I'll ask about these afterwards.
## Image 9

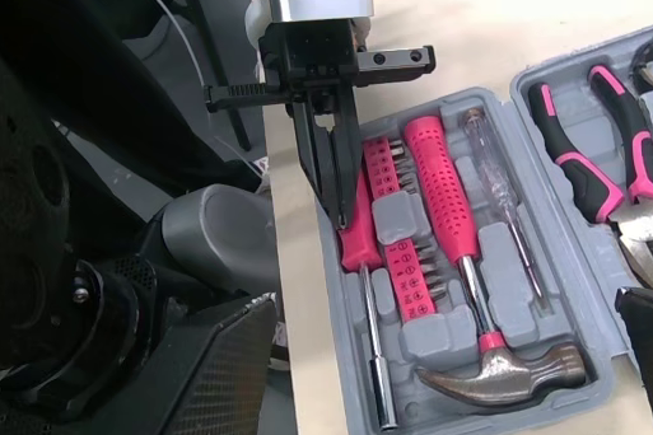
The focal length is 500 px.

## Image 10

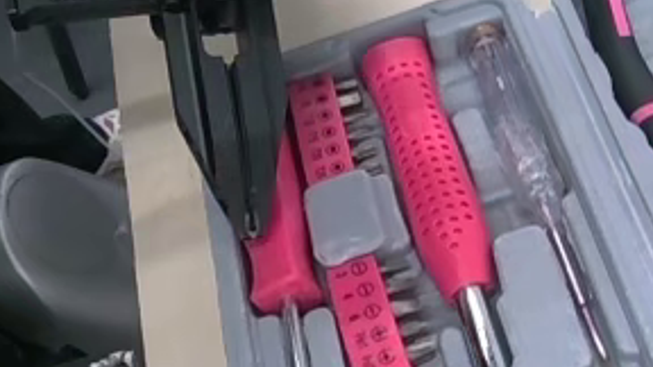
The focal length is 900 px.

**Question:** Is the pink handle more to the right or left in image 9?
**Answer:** right

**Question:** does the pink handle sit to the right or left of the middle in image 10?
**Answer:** right

